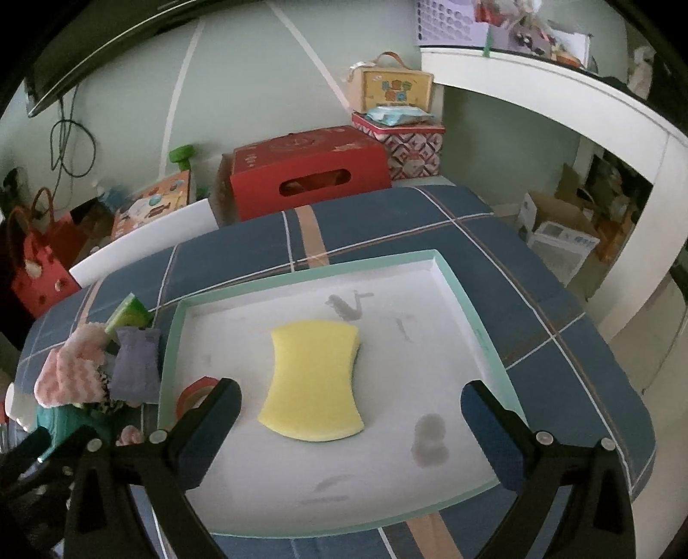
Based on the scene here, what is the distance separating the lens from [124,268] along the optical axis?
0.368m

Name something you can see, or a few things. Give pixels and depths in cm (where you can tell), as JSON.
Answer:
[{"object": "patterned tin", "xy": [413, 146], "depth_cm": 56.9}, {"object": "white counter", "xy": [602, 99]}, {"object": "yellow sponge", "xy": [314, 383], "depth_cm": 19.2}, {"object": "white tray", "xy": [470, 313], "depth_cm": 23.0}]

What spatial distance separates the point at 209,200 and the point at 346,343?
1.298ft

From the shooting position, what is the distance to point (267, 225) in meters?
0.393

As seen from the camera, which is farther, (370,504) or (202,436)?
(370,504)

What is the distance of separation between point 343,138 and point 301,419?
2.000ft

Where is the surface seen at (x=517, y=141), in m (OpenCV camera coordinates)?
(0.734, -0.706, 0.815)

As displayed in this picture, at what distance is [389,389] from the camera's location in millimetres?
217

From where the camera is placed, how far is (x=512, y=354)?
0.222 metres

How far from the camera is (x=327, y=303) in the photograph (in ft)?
0.911

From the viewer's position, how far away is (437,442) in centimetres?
18.5

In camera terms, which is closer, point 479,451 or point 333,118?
point 479,451

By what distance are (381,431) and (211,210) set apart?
0.454m

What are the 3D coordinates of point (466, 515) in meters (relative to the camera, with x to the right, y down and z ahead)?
(0.093, 0.167, 0.143)

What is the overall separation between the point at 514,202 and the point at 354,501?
139.2cm

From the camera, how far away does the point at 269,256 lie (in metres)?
0.342

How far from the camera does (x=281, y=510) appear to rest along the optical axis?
0.156m

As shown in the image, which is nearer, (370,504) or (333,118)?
(370,504)
